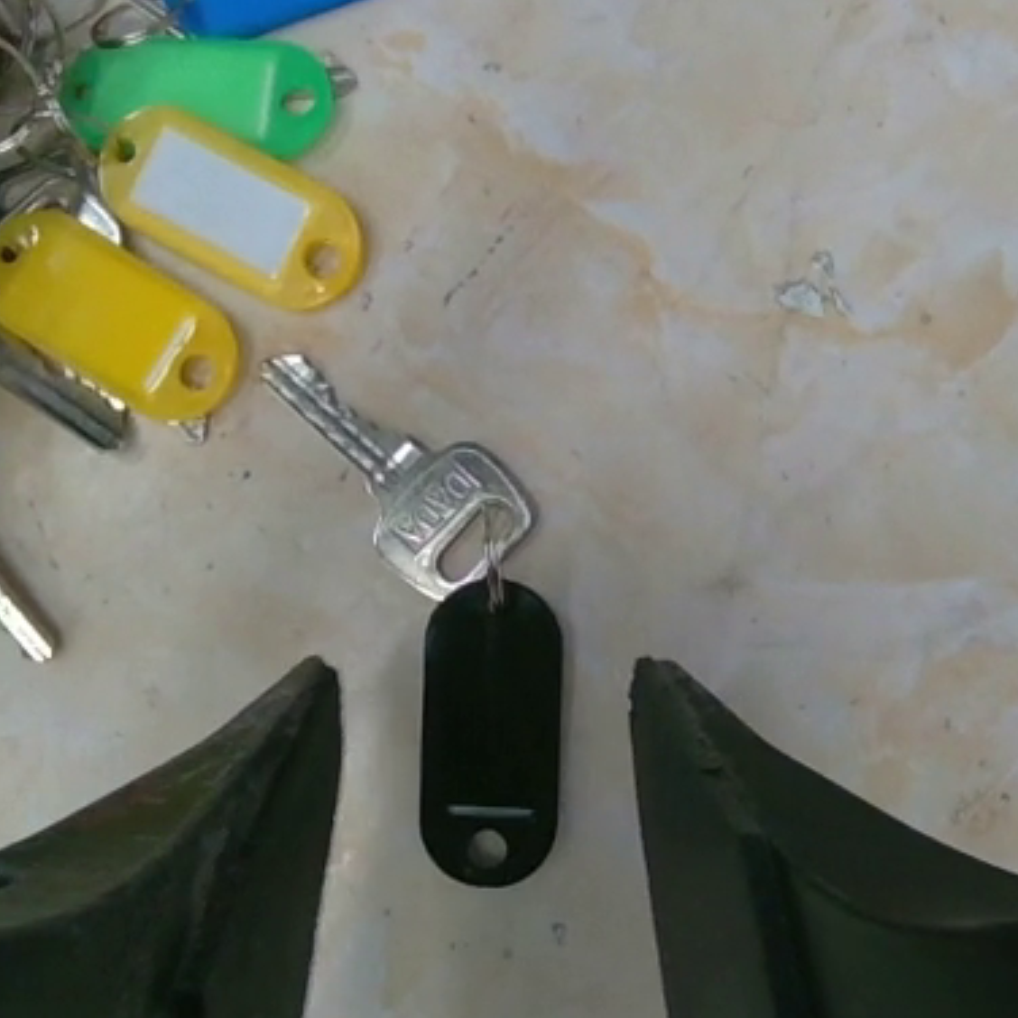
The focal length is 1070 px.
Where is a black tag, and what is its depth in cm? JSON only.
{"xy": [494, 661], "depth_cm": 16.9}
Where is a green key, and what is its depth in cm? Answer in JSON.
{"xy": [263, 93], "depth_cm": 18.4}
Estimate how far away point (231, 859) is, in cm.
8.7
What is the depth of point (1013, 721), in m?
0.167
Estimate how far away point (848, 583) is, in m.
0.171
